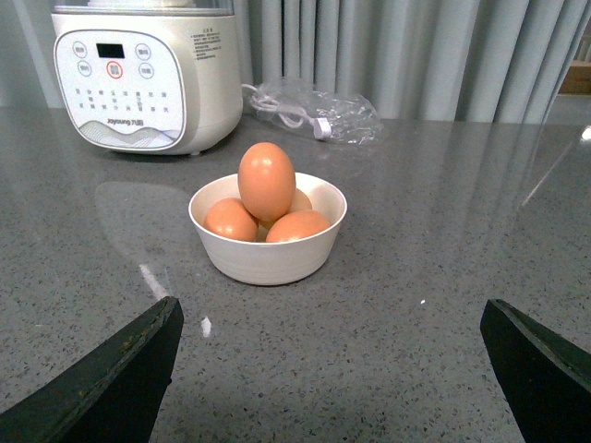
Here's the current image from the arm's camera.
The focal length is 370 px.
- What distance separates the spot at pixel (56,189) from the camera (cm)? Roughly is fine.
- That's 40cm.
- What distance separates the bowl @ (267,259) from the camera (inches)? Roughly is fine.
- That's 10in.
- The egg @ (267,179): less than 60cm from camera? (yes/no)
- yes
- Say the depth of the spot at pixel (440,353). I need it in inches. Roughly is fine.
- Maybe 9in.
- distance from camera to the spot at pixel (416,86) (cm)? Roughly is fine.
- 68cm.
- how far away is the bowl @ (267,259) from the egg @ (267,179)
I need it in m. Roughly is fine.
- approx 0.06m
